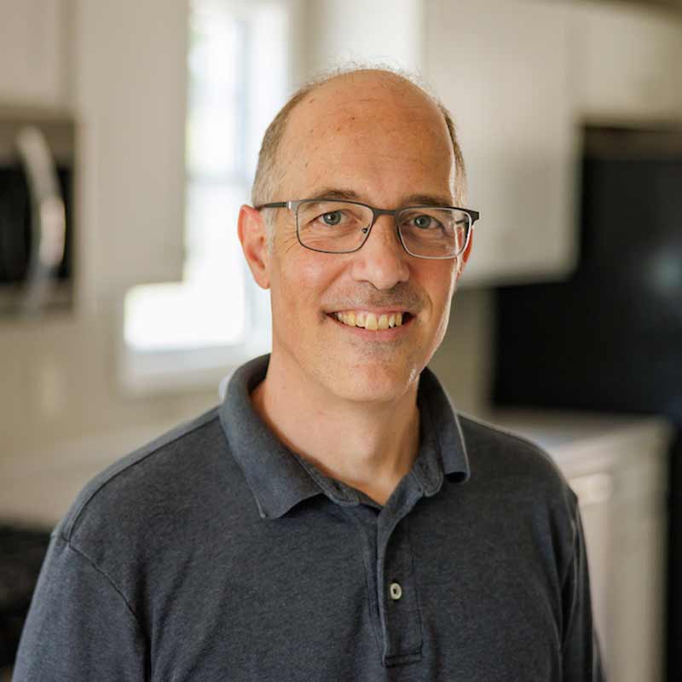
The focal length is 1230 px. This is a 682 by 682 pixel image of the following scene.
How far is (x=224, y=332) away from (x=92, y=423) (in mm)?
644

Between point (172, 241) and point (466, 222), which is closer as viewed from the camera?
point (466, 222)

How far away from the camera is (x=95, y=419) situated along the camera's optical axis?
3424 millimetres

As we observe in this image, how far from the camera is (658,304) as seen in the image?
4.28 m

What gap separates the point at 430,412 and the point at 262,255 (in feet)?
0.93

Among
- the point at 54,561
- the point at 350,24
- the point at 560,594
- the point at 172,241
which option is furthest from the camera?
the point at 350,24

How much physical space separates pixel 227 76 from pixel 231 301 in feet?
2.30

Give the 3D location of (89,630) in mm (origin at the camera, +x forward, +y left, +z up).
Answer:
(1193, 243, -281)

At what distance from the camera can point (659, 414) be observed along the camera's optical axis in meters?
4.32

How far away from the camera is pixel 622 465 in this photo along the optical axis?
13.2 ft

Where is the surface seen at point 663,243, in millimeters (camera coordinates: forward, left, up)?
(4254, -1115, 337)

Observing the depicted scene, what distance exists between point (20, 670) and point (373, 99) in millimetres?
694

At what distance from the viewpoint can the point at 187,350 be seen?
12.3 ft

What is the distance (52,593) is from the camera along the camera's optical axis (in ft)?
3.98

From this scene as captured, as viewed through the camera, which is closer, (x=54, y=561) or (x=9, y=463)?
(x=54, y=561)

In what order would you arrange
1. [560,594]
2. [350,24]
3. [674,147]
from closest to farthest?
[560,594]
[350,24]
[674,147]

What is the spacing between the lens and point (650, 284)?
429 centimetres

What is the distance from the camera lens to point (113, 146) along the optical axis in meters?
2.81

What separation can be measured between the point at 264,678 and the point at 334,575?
0.13 metres

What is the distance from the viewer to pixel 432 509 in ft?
4.58

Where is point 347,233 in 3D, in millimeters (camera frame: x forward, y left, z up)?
(1296, -7, 114)

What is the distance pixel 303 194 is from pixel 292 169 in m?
0.03

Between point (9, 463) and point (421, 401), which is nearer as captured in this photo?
point (421, 401)
